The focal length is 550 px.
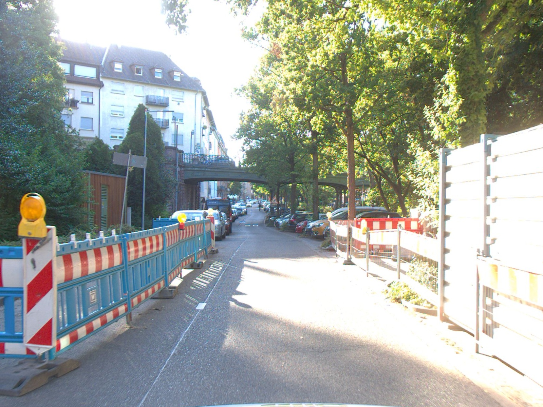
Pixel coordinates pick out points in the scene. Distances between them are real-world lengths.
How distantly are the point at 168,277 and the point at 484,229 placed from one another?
5.38 meters

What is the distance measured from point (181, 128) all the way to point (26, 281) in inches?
2887

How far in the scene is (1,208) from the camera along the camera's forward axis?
688 inches

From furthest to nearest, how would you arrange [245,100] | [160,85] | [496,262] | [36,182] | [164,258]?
[160,85], [245,100], [36,182], [164,258], [496,262]

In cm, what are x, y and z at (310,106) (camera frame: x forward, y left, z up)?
(2248, -161, 381)

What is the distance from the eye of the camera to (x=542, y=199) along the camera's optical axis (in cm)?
483

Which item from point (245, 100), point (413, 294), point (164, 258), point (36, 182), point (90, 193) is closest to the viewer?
point (413, 294)

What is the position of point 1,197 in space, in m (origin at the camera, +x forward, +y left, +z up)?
(17.62, 8.65, 0.19)

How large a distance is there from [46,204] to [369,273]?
1169cm

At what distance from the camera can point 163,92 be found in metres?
75.2

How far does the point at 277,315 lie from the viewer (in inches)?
300

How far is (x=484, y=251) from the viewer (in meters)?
5.87

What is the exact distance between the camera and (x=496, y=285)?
550 centimetres

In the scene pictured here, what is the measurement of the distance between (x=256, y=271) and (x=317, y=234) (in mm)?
16174

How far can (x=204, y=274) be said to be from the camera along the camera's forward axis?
465 inches

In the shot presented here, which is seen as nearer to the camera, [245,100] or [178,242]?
[178,242]

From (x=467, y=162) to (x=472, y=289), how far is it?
4.78 ft

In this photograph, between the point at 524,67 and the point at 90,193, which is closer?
the point at 524,67

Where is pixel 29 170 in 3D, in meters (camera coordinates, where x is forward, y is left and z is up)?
(16.45, 7.26, 0.95)

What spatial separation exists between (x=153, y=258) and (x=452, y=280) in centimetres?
437

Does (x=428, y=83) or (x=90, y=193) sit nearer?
(x=428, y=83)

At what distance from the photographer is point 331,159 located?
5138 cm

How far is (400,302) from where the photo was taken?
8731 mm
